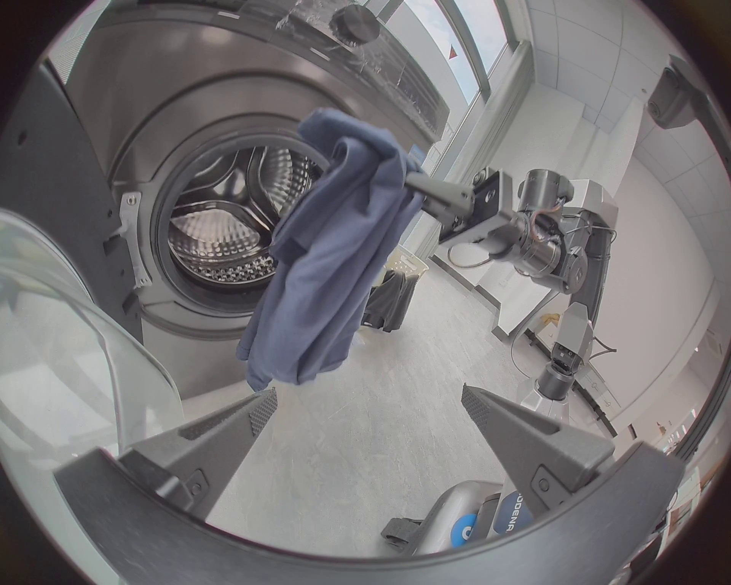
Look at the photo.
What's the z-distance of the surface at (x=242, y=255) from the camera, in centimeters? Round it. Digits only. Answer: 54
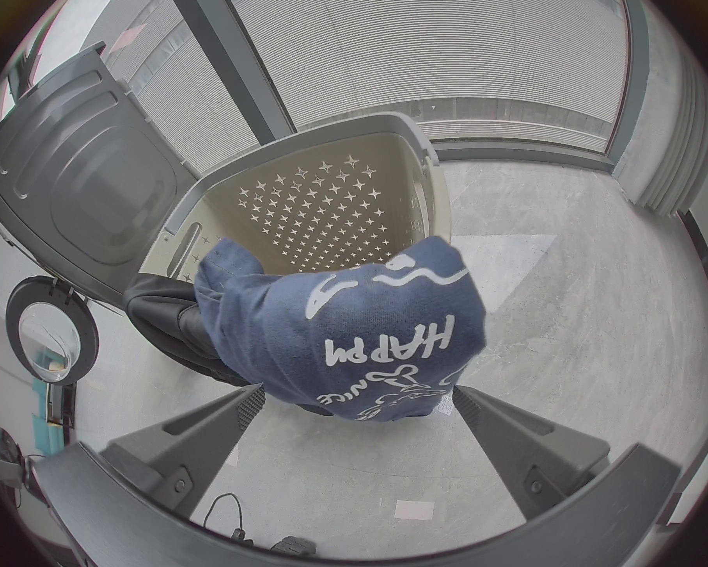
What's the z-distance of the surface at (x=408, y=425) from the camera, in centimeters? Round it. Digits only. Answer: 33
